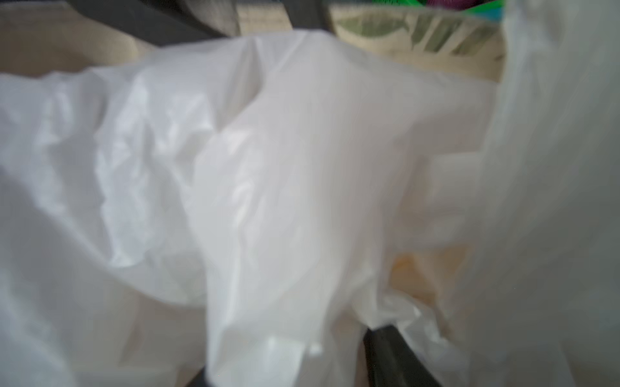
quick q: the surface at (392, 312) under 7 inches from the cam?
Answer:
Yes
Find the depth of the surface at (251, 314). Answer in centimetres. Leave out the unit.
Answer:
9.3
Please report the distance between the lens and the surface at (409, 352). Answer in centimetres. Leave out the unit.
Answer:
6.6
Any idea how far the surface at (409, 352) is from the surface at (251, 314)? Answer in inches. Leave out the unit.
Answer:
2.4
